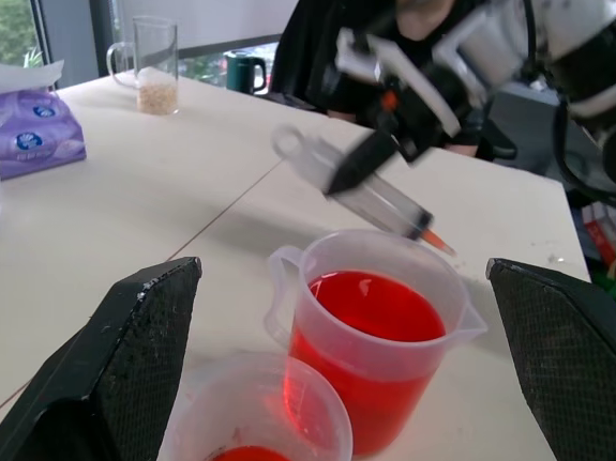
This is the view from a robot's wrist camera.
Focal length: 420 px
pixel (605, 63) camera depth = 0.263 metres.
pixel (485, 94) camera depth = 0.272 metres.
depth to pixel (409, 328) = 0.247 metres.
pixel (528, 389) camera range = 0.081 metres.
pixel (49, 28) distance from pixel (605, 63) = 0.988 metres.
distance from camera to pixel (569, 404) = 0.068 metres.
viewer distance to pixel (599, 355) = 0.062 metres.
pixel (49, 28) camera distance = 0.866 metres.
